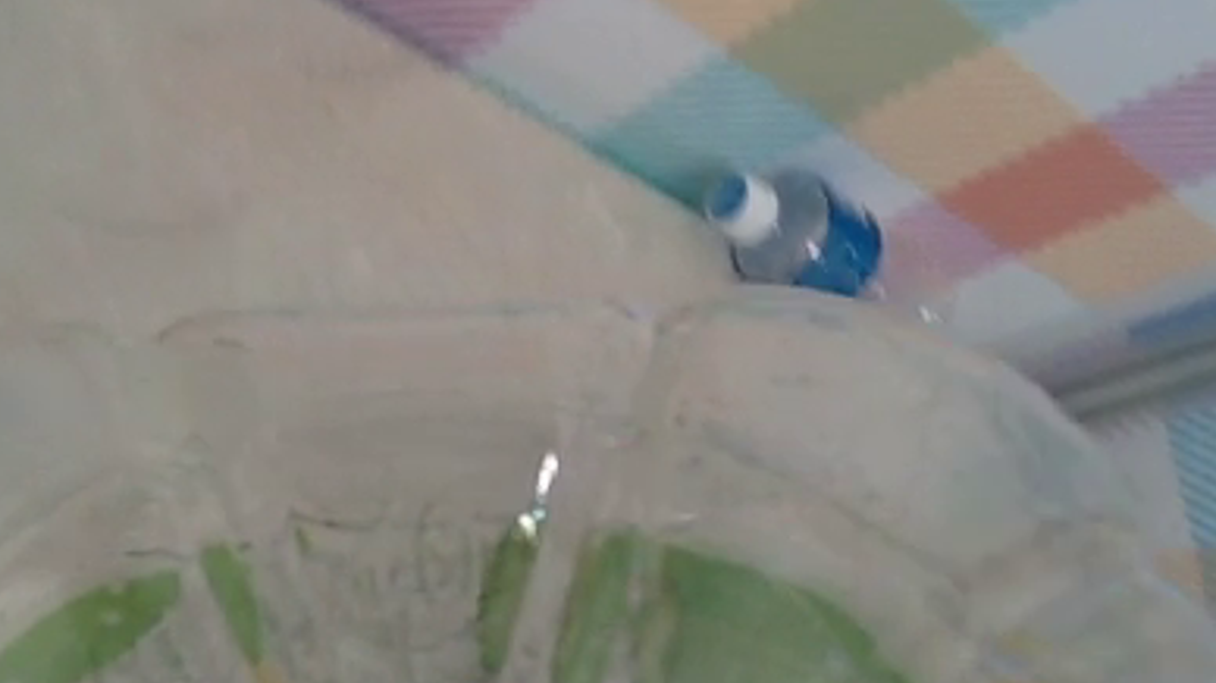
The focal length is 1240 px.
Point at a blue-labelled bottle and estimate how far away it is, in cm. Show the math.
Location: (803, 230)
Opposite edges: (704, 215), (881, 240)
Size in the image = √((881 − 704)² + (240 − 215)²) = 179 px
Physical size ≈ 9.6 cm
Distance from the camera = focal length × physical size / size in the image = 1240 × 9.6 / 179 = 66.5 cm
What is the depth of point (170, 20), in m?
0.48
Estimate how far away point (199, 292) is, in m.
0.44
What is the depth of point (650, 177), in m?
0.67
